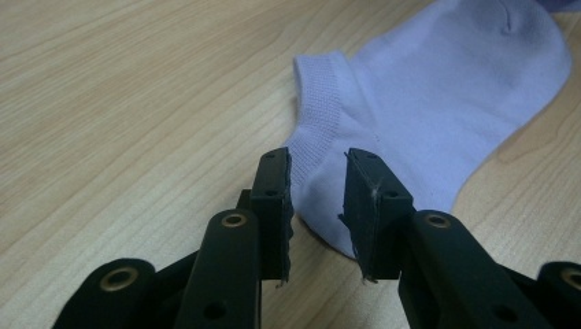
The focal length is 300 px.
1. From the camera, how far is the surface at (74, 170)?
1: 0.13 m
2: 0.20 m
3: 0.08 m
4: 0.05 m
1: 0.13 m
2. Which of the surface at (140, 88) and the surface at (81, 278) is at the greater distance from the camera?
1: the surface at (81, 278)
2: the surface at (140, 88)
2: the surface at (140, 88)
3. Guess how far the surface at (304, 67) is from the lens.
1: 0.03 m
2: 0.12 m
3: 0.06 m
2: 0.12 m
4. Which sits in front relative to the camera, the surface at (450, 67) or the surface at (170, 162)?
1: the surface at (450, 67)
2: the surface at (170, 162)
2: the surface at (170, 162)
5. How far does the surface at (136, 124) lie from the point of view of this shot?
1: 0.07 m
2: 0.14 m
2: 0.14 m
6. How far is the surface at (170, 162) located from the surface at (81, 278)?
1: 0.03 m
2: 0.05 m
2: 0.05 m
